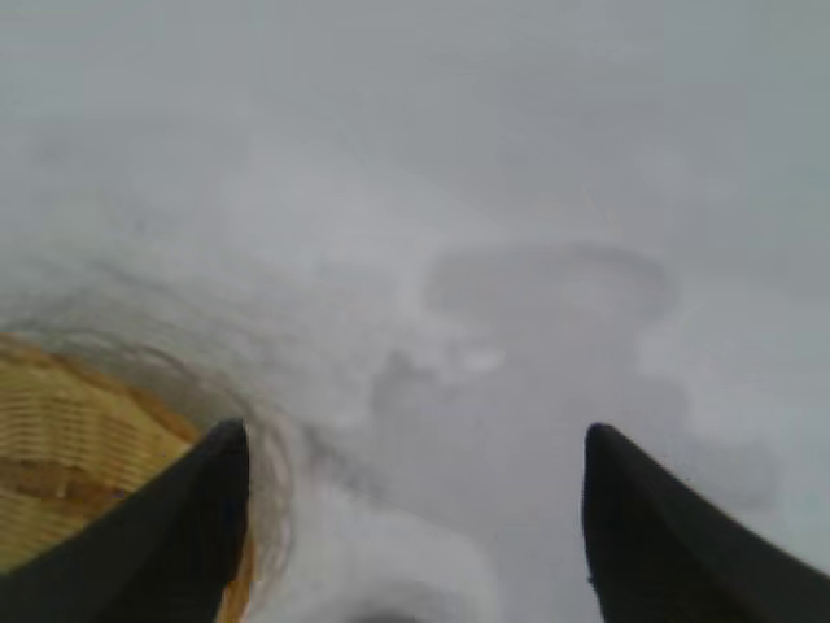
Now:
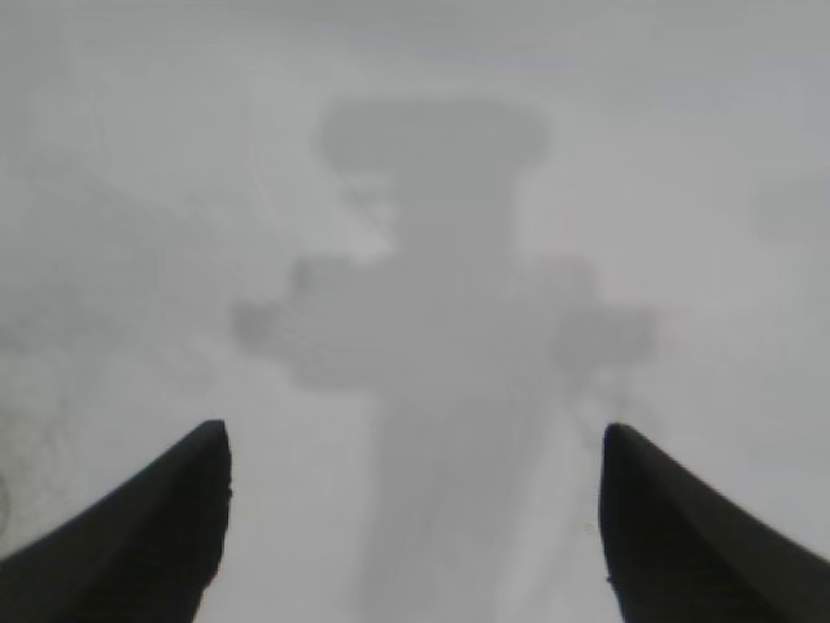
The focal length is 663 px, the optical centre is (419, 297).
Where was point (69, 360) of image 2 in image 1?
[380, 412]
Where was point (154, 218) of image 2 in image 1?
[501, 278]
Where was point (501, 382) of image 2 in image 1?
out of view
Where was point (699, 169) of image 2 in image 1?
out of view
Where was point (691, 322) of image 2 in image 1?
out of view
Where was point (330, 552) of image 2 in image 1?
out of view
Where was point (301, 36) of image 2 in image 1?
[699, 111]
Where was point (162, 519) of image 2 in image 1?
on the gripper
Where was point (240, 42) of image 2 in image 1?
[630, 110]
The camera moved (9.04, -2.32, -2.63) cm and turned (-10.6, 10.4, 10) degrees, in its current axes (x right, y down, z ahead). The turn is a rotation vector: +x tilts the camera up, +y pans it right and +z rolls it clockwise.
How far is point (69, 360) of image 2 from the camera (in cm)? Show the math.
In image 1: (380, 412)
Lens distortion: small
Corrected for the turn = (380, 412) rotated by (10.6, -10.4, -10) degrees = (269, 305)
Disparity in x = 269 − 69 = 200 px
Pixels from centre = 269 − 419 = -150 px
Depth = (focal length × move right − pixels from centre × move ahead) ÷ disparity = (663 × 9.04 − (-150) × (-2.63)) ÷ 200 = (5993.52 − 394.5) ÷ 200 = 5599.02 ÷ 200 = 28.0 cm
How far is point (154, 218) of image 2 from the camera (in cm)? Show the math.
In image 1: (501, 278)
Lens distortion: small
Corrected for the turn = (501, 278) rotated by (10.6, -10.4, -10) degrees = (365, 150)
Disparity in x = 365 − 154 = 211 px
Pixels from centre = 365 − 419 = -54 px
Depth = (focal length × move right − pixels from centre × move ahead) ÷ disparity = (663 × 9.04 − (-54) × (-2.63)) ÷ 211 = (5993.52 − 142.02) ÷ 211 = 5851.5 ÷ 211 = 27.7 cm
